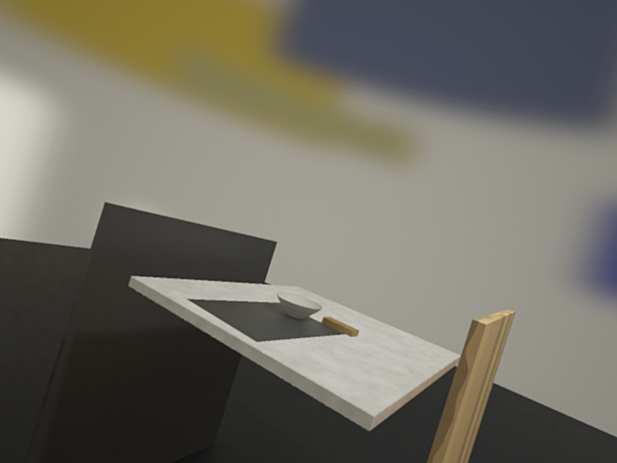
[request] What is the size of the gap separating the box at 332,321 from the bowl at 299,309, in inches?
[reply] 1.2
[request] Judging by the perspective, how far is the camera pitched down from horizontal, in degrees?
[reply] 0
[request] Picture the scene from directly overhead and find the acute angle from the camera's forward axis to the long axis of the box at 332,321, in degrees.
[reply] 56
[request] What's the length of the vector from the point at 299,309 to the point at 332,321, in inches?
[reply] 5.0
